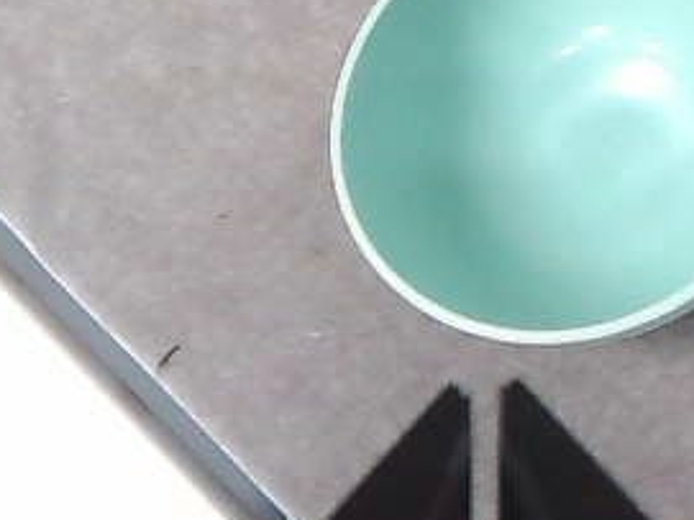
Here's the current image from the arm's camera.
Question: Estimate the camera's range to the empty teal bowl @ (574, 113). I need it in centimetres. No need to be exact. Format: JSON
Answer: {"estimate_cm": 33}

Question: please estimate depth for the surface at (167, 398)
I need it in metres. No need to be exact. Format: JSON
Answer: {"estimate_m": 0.36}

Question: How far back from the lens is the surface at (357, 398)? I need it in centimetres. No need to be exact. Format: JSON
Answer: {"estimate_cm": 33}

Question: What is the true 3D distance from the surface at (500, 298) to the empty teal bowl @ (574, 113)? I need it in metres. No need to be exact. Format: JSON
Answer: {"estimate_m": 0.07}

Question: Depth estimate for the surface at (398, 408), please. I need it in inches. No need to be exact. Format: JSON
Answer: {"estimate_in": 13}

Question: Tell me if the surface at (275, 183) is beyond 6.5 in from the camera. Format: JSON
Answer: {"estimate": true}

